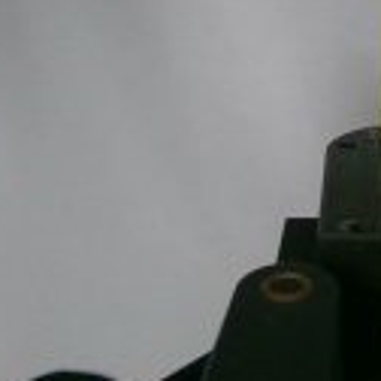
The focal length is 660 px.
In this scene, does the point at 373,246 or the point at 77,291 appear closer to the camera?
the point at 373,246

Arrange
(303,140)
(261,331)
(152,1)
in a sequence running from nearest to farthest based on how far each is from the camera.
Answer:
(261,331)
(303,140)
(152,1)

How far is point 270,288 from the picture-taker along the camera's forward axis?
6.9 centimetres

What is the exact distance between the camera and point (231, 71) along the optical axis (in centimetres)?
14.7

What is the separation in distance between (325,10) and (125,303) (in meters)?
0.075

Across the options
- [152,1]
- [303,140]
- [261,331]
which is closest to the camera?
[261,331]

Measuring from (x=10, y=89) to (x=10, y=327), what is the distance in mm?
54

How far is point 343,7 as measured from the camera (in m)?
0.141

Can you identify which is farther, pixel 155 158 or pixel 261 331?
pixel 155 158

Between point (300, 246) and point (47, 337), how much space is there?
0.077 metres

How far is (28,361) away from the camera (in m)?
0.147

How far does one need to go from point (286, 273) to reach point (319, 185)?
0.067 m

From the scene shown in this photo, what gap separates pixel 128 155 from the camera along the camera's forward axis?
0.493 ft

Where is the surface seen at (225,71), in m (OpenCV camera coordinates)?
(0.008, -0.027, 0.147)

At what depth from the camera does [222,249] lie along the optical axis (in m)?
0.138

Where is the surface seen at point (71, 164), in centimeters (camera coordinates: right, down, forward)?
(-2.5, -0.6, 15.4)

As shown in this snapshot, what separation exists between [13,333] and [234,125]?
0.202ft

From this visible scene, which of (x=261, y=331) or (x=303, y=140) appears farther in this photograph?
(x=303, y=140)

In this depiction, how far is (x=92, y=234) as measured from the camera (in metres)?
0.149

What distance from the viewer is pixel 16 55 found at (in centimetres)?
16.6

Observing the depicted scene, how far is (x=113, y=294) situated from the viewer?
5.67 inches

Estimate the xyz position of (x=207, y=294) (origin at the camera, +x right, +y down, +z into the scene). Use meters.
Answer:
(0.004, 0.021, 0.137)

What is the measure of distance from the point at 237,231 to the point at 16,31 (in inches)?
2.93
